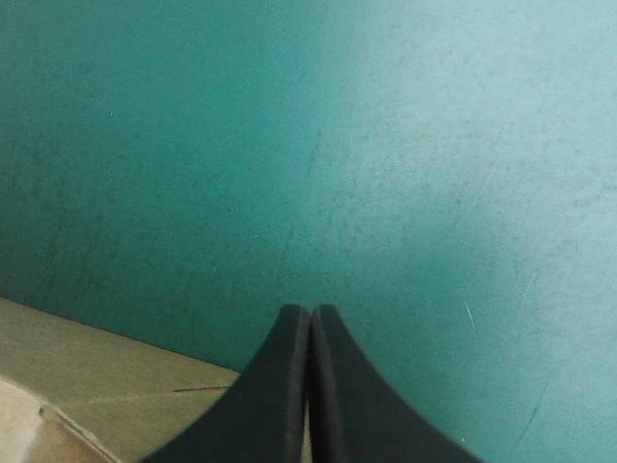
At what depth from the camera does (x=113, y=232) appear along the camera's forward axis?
309mm

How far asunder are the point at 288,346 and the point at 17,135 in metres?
0.309

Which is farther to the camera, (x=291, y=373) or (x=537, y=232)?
(x=537, y=232)

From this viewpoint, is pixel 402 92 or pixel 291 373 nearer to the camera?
pixel 291 373

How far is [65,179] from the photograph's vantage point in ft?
1.044

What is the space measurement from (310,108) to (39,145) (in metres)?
0.183

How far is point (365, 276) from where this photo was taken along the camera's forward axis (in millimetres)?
266

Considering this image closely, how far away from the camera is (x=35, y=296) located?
32.7cm

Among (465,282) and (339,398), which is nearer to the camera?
(339,398)

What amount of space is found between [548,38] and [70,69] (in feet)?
0.902

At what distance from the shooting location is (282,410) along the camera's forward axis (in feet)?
0.251

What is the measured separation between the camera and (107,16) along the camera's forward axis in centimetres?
30.6

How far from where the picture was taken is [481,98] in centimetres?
24.6

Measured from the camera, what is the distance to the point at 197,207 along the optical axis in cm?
29.3

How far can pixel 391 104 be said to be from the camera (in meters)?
0.259

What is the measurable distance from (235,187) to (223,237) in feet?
0.097

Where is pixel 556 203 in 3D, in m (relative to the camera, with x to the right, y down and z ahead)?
(0.116, -0.014, 0.239)

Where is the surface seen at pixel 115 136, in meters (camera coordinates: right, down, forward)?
(-0.118, -0.058, 0.307)

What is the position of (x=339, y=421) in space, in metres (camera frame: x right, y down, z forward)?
(0.004, 0.027, 0.074)
